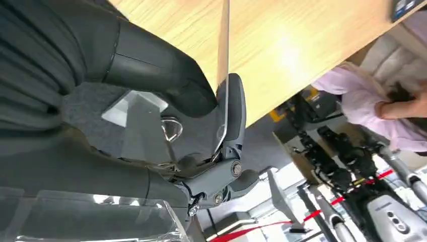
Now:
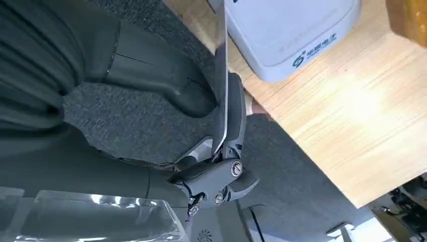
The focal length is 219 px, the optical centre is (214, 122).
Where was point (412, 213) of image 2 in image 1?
[311, 150]
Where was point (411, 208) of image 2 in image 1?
[312, 147]
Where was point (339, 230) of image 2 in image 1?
[266, 173]
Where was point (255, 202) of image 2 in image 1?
[191, 150]
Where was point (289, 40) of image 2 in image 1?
out of view
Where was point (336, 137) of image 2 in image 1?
[201, 52]
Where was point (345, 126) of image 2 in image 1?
[206, 41]
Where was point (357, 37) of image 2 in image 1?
out of view
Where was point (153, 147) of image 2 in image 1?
[77, 94]
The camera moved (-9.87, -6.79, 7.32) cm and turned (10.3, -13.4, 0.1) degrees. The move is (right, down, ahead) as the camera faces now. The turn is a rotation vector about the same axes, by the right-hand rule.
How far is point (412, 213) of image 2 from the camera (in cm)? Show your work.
In image 1: (311, 150)
Lens distortion: small
With the camera's turn undone = (311, 150) rotated by (-10.3, 13.4, -0.1) degrees = (387, 199)
Shift in x = 387 - 412 = -25 px
Pixels from centre = 387 - 214 = 173 px
Depth = (focal length * move right - pixels from centre * move ahead) / shift = (219 * (-9.87) - 173 * 7.32) / (-25) = (-2161.53 - 1266.36) / (-25) = -3427.89 / (-25) = 137.1 cm
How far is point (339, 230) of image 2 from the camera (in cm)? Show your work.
In image 1: (266, 173)
Lens distortion: small
With the camera's turn undone = (266, 173) rotated by (-10.3, 13.4, -0.1) degrees = (330, 224)
Shift in x = 330 - 339 = -9 px, too small to triangulate
Estimated depth ≈ 294.6 cm
